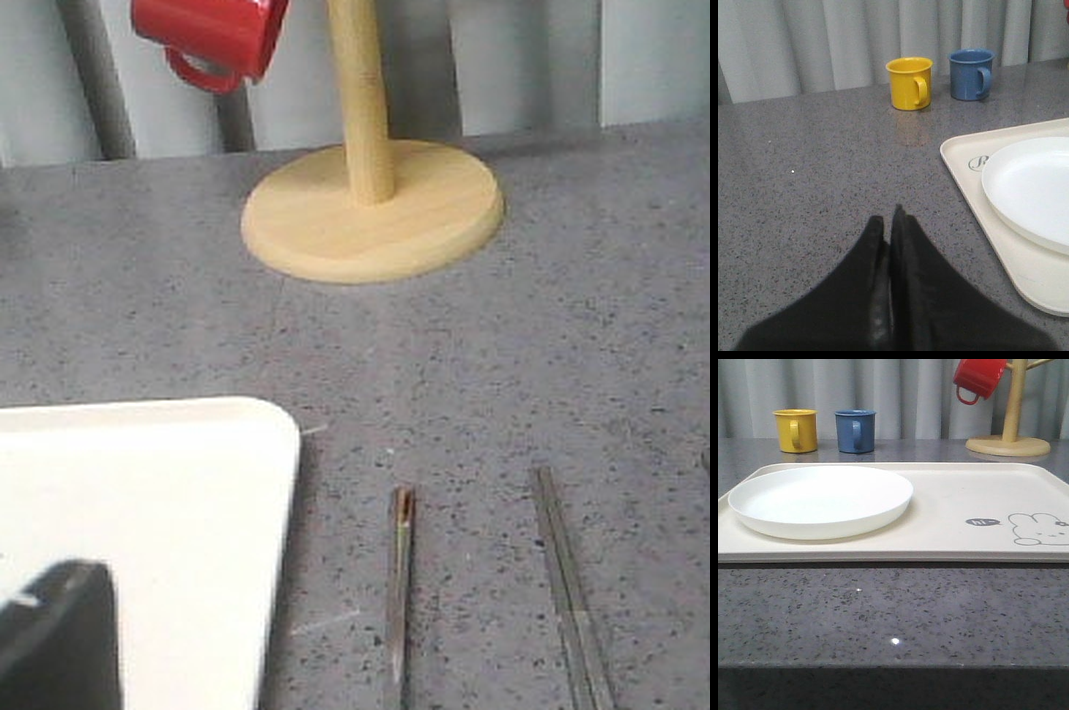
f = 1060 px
Query: Gripper needs to face the chopsticks at (581,646). What's the shift across and up/down? Answer in a sentence.
Result: In the plane at right angles to the fingers, the tool must move to align with the chopsticks at (581,646) by 0.054m to the right and 0.148m down.
Query: Gripper needs to face the fork at (401,633). What's the shift across and up/down? Answer in a sentence.
Result: In the plane at right angles to the fingers, the tool must move to align with the fork at (401,633) by 0.006m to the left and 0.150m down.
Query: how far is the tray at (5,517) off the gripper centerline, left or right? Answer in a sentence.
Result: I need to move sideways to line up with the tray at (5,517), and the move is 0.164m to the left.
Query: how much further forward from the gripper tips to the tray at (5,517)
Answer in a sentence.
Result: In the gripper's forward direction, the gap from the tips to the tray at (5,517) measures 0.274m.
Query: Along the gripper's axis, how far is the fork at (401,633) ahead of the jaws? Answer in a sentence.
Result: Ignoring sideways offset, the fork at (401,633) is ahead of the fingertips along the approach axis by 0.206m.
Query: Teleop check — nudging the hand 0.1m forward, would it still be short of the chopsticks at (581,646)? Answer yes or no.
Result: yes
